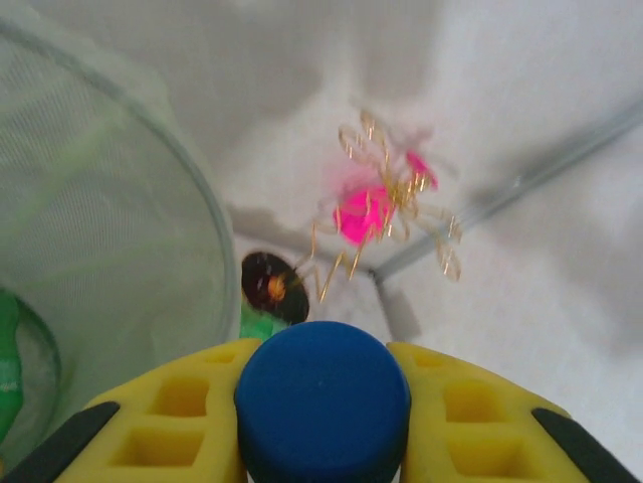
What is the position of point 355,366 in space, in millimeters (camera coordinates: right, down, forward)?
(6, 23, 71)

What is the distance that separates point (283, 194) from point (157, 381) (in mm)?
622

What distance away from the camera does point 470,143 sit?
678 millimetres

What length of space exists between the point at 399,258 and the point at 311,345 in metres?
0.915

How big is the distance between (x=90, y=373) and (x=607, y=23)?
0.741 m

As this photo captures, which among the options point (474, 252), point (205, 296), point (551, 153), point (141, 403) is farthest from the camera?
point (474, 252)

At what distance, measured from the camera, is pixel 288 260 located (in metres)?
0.769

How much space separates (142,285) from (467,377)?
0.908 ft

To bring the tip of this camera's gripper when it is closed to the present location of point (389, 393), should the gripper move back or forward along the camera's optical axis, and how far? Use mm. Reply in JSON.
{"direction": "back", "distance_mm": 27}

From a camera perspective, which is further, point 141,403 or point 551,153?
point 551,153

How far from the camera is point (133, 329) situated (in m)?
0.300

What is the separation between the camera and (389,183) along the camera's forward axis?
550 millimetres

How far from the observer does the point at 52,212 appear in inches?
12.25

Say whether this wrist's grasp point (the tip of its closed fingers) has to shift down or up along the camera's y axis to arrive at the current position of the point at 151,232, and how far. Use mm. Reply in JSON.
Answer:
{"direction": "up", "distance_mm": 35}

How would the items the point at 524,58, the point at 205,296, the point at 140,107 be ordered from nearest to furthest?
the point at 205,296
the point at 140,107
the point at 524,58

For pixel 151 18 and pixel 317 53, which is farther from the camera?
pixel 317 53

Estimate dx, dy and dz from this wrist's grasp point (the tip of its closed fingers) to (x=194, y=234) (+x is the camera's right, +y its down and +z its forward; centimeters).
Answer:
(-8.5, -3.3, 16.8)

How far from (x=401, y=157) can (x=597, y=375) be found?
1.617 ft

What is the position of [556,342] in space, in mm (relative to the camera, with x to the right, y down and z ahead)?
(429, 187, 709)

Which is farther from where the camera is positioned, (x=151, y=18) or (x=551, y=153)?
(x=551, y=153)

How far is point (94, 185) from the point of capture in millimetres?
292

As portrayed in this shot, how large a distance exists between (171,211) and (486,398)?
0.820 ft

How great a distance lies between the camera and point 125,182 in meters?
0.285

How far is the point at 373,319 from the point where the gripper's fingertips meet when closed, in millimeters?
799

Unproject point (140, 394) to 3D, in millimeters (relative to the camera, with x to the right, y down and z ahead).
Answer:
(-31, 27, 67)

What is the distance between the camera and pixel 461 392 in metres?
0.068

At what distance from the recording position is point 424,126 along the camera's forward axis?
0.616 m
